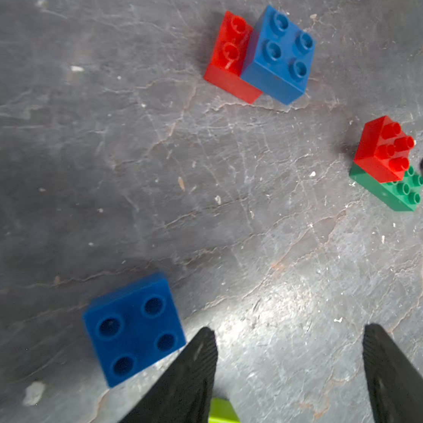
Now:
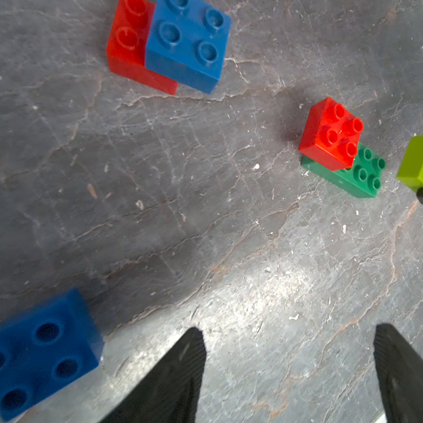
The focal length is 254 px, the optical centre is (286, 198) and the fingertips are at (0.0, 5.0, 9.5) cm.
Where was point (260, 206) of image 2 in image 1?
[314, 210]
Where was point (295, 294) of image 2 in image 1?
[340, 298]
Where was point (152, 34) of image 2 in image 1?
[259, 50]
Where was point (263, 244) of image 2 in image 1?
[315, 247]
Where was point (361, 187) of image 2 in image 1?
[404, 200]
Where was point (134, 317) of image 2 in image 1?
[207, 304]
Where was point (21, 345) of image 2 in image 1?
[131, 316]
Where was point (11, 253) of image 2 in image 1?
[114, 234]
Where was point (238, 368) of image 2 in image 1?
[289, 364]
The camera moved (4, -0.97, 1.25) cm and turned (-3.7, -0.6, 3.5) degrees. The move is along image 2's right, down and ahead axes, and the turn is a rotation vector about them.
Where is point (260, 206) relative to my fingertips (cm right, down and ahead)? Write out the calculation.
In image 1: (314, 210)
Lens distortion: small
With the camera's turn undone = (314, 210) rotated by (3.7, 0.6, -3.5) degrees = (317, 192)
Disparity in x = 317 − 260 = 57 px
Pixels from centre = 317 − 286 = 31 px
Depth = (focal length × move right − pixels from centre × move ahead) / disparity = (254 × 4 − 31 × 1.25) / 57 = (1016 − 38.75) / 57 = 977.25 / 57 = 17.1 cm
Right of the camera = (x − centre x) × depth / focal length = (260 − 286) × 17.1 / 254 = -1.8 cm
Down from the camera = (y − centre y) × depth / focal length = (206 − 198) × 17.1 / 254 = 0.5 cm
Offset = (right, down, depth) − fingertips = (-1.8, 0.5, 17.1) − (0.0, 5.0, 9.5) = (-1.8, -4.5, 7.6) cm
Between the fingers? no
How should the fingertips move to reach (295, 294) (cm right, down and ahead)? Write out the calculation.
In image 1: (340, 298)
Lens distortion: small
With the camera's turn undone = (340, 298) rotated by (3.7, 0.6, -3.5) degrees = (347, 276)
Disparity in x = 347 − 295 = 52 px
Pixels from centre = 347 − 286 = 61 px
Depth = (focal length × move right − pixels from centre × move ahead) / disparity = (254 × 4 − 61 × 1.25) / 52 = (1016 − 76.25) / 52 = 939.75 / 52 = 18.1 cm
Right of the camera ≈ 0.7 cm
Down from the camera ≈ 6.4 cm
Offset = (right, down, depth) − fingertips = (0.7, 6.4, 18.1) − (0.0, 5.0, 9.5) = (0.7, 1.4, 8.6) cm
Between the fingers? no
